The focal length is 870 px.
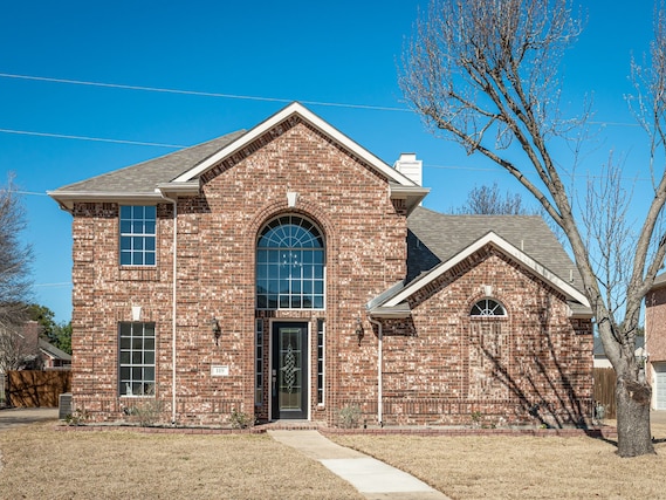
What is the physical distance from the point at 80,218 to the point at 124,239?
1.24 metres

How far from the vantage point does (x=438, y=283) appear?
21632 mm

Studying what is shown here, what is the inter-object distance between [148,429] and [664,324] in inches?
1047

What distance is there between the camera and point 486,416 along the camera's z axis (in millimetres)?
21472

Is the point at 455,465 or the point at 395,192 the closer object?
the point at 455,465

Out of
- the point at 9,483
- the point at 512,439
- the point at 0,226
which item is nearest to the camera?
the point at 9,483

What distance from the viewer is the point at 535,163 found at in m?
17.3

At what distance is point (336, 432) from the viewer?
2003 cm

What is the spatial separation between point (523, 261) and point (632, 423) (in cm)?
649

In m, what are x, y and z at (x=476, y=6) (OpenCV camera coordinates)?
(2.83, -4.78, 17.04)

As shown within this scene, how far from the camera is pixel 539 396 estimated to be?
2175cm

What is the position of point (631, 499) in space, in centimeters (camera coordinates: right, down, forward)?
(399, 333, 1158)

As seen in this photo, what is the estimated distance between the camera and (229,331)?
21649mm

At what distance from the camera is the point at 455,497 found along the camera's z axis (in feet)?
38.2

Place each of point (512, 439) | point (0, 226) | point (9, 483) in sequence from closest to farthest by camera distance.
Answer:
point (9, 483)
point (512, 439)
point (0, 226)

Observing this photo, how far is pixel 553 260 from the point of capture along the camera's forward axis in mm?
25603

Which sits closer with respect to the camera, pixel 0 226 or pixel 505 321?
pixel 505 321

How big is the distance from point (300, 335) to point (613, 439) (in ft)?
26.3

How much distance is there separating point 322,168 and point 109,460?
984 cm

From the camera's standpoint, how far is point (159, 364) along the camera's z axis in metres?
21.8

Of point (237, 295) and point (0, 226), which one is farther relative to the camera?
point (0, 226)

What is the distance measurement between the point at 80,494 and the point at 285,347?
10.9 meters

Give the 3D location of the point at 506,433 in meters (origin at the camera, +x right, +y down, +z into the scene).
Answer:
(4.11, 4.36, 20.55)
